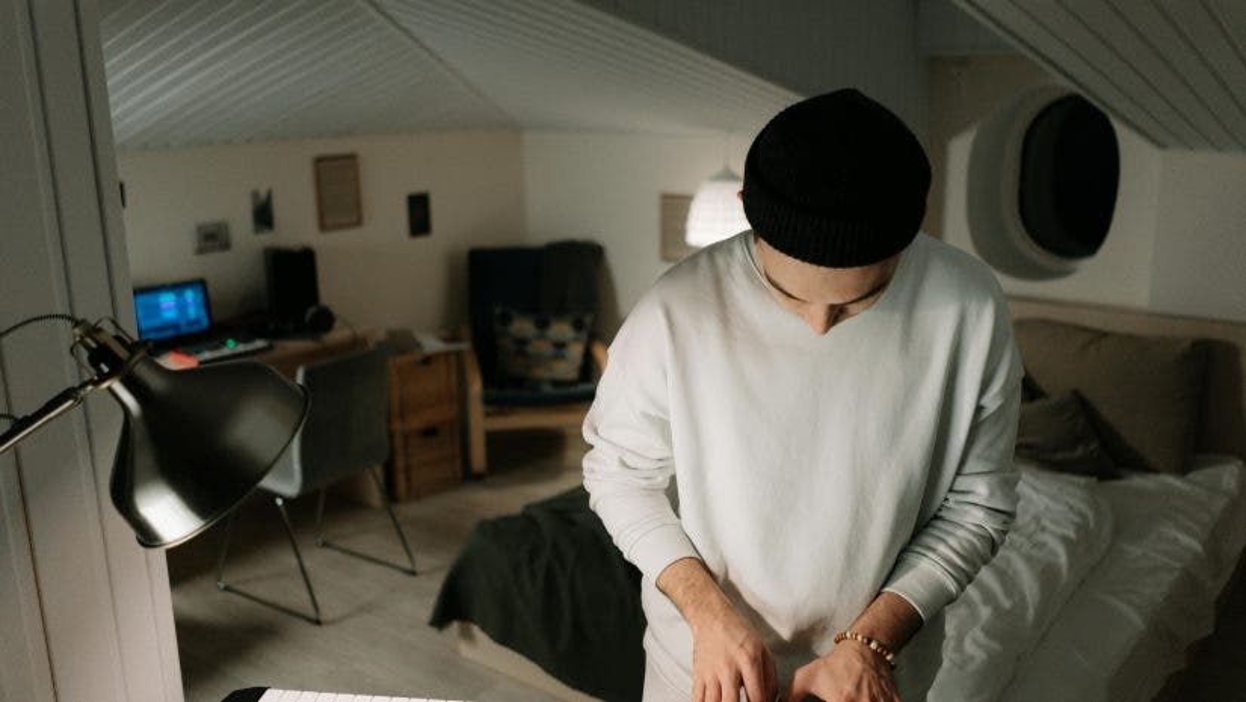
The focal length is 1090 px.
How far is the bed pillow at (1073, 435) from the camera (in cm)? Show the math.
Edges: (1016, 458), (1112, 458)
True size: about 31.5 cm
Size in the image = 1112 - 1016 = 96 px
Depth = focal length * true size / size in the image = 1090 * 31.5 / 96 = 357.7 cm
